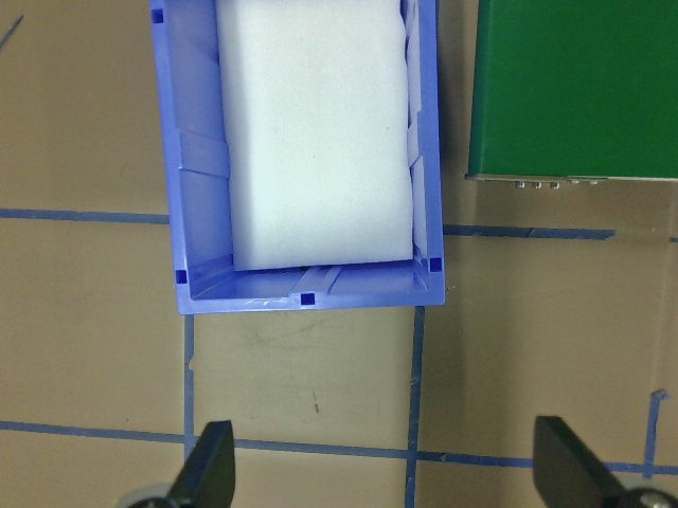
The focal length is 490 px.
(1) Distance of pixel 413,118 from camera < 10 inches?
Solution: No
(2) Which object, pixel 212,282 or pixel 468,373, has more distance to the camera?
Solution: Pixel 468,373
(3) For this image, determine the depth of pixel 509,163.
Solution: 16.0 inches
(4) Estimate how far pixel 509,163 lies from pixel 413,118 in the physical scene.
Solution: 3.5 inches
(5) What's the range from the camera to pixel 323,430?
Solution: 20.5 inches
